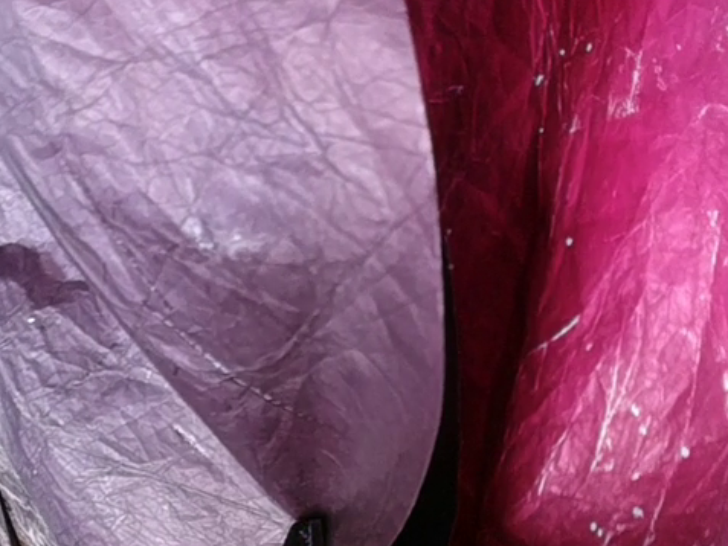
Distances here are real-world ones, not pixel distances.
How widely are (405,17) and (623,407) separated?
0.07 meters

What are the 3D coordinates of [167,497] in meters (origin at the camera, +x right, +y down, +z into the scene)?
(-0.053, 0.062, 0.127)

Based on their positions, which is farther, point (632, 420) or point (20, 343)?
point (20, 343)

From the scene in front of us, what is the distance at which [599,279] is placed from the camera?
7.1 centimetres

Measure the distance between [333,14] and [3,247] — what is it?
14.8cm

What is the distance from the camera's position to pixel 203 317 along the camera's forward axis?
11.3 centimetres

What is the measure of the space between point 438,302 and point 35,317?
140 millimetres

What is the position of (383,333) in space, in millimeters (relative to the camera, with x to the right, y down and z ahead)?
(3, 10, 91)

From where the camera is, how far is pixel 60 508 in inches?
6.26

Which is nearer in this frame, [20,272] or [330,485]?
[330,485]

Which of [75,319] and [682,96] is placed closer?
[682,96]

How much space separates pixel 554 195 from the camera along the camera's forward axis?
76 millimetres

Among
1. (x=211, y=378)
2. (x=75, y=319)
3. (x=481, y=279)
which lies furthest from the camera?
(x=75, y=319)

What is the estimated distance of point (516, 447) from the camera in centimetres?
7.8

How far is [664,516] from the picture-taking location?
0.06 m

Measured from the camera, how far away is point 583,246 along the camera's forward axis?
0.239 feet

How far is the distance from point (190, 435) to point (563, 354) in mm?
90

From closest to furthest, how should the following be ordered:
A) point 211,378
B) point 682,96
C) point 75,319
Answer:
point 682,96
point 211,378
point 75,319

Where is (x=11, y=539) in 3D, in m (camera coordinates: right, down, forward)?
(-0.177, 0.137, 0.199)

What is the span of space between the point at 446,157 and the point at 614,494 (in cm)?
6.0

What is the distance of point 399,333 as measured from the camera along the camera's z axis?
0.292 feet

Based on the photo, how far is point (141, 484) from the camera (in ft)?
0.43
